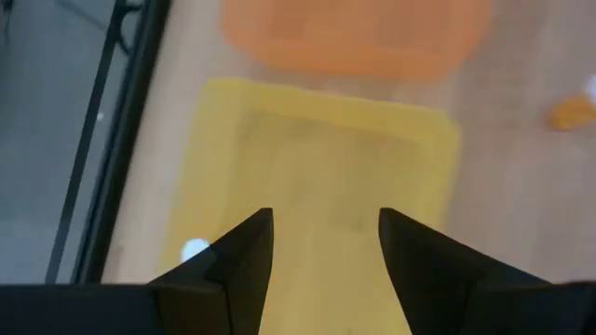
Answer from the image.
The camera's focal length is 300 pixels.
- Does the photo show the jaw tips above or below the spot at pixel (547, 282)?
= above
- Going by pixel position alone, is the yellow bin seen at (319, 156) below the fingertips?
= no
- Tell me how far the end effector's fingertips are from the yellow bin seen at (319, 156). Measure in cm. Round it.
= 16
